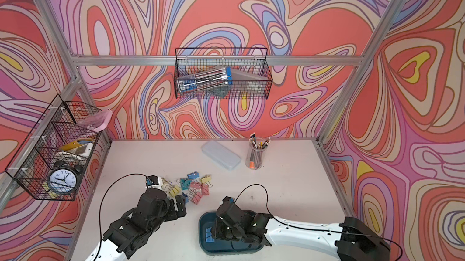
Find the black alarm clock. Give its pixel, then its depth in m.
(63, 179), 0.687 m
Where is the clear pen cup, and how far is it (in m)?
(258, 146), 0.974 m
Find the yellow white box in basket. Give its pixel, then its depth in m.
(84, 147), 0.755 m
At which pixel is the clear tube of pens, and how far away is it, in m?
(223, 76), 0.794 m
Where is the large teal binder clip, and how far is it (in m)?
(185, 183), 1.015 m
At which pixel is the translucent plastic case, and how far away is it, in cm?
(222, 155), 113.8 cm
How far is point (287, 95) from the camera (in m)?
1.066
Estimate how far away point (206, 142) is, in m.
1.214
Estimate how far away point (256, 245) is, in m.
0.600
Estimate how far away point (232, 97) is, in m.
1.079
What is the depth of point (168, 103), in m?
1.091
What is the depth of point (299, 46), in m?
0.897
